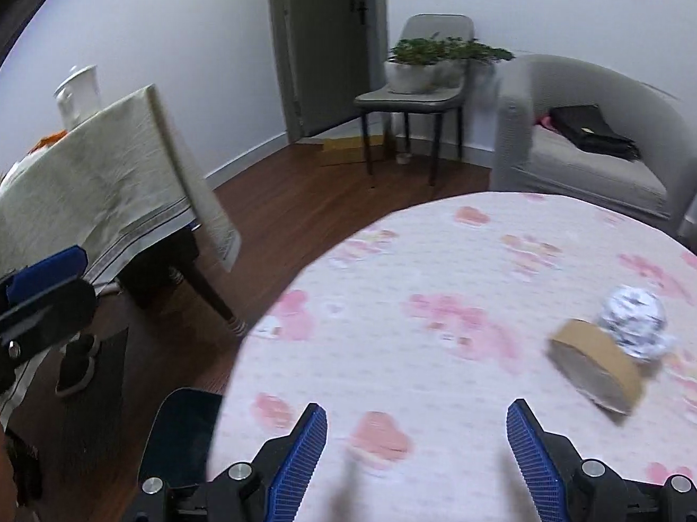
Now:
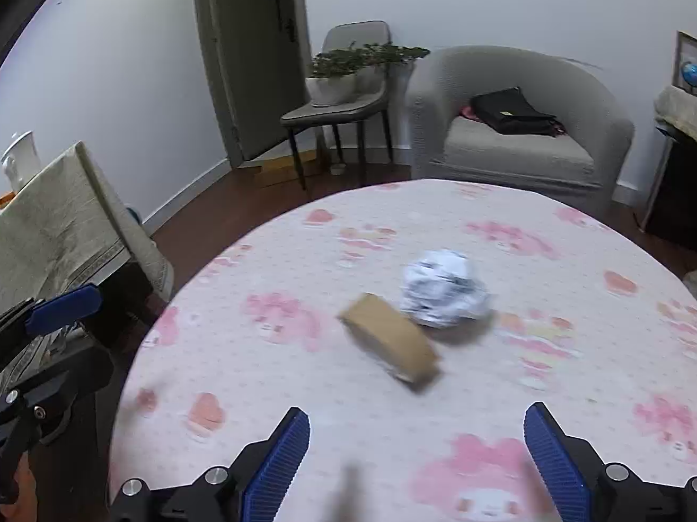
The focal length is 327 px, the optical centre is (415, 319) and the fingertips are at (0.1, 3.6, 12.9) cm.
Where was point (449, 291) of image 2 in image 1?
[651, 331]
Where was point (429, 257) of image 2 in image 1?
[630, 293]
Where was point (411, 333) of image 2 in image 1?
[628, 367]
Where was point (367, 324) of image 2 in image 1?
[593, 354]
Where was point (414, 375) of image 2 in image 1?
[626, 408]
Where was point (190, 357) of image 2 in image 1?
[340, 362]
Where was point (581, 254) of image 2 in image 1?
out of view
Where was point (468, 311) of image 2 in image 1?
[664, 351]
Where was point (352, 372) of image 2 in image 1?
[559, 400]
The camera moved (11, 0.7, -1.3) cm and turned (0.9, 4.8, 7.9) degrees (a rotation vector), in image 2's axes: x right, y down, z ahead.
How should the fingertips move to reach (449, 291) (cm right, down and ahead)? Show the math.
In image 1: (651, 331)
Lens distortion: too large to triangulate
Estimated depth ≈ 18.3 cm
Right of the camera = (x - centre x) * depth / focal length = (449 - 415) * 18.3 / 327 = 1.9 cm
Down from the camera = (y - centre y) * depth / focal length = (291 - 319) * 18.3 / 327 = -1.6 cm
Offset = (right, down, depth) - fingertips = (1.9, -1.6, 18.3) - (0.1, 3.6, 12.9) = (1.8, -5.2, 5.4) cm
Between the fingers? no
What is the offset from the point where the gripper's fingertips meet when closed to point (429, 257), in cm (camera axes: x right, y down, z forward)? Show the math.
In image 1: (630, 293)
Lens distortion: too large to triangulate
Estimated depth ≈ 20.3 cm
Right of the camera = (x - centre x) * depth / focal length = (429 - 415) * 20.3 / 327 = 0.9 cm
Down from the camera = (y - centre y) * depth / focal length = (257 - 319) * 20.3 / 327 = -3.8 cm
Offset = (right, down, depth) - fingertips = (0.9, -3.8, 20.3) - (0.1, 3.6, 12.9) = (0.8, -7.4, 7.4) cm
Between the fingers? no
